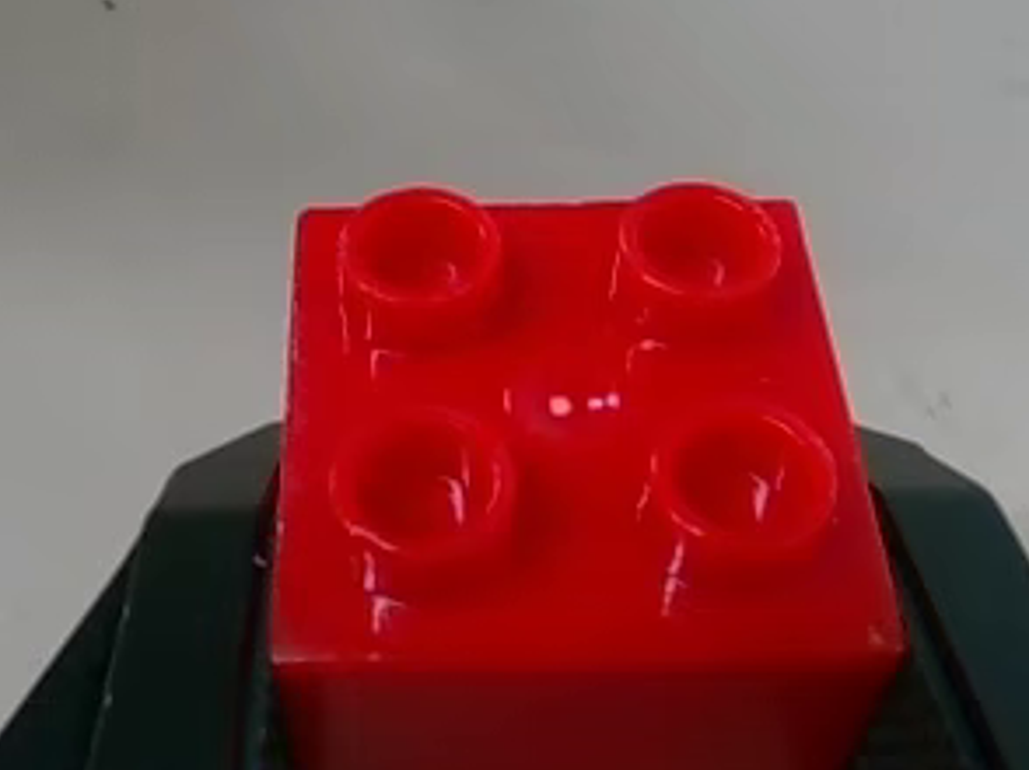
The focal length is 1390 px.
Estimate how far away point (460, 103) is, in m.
0.153
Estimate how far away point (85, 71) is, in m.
0.155
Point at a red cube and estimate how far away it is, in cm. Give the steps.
Pixel: (586, 624)
Endpoints: (273, 551), (879, 543)
Apparent span = sqrt((879 - 273)**2 + (551 - 543)**2) = 606 px
Actual span ~ 3.1 cm
Depth = focal length * actual span / apparent span = 1390 * 3.1 / 606 = 7.1 cm
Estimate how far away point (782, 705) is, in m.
0.070
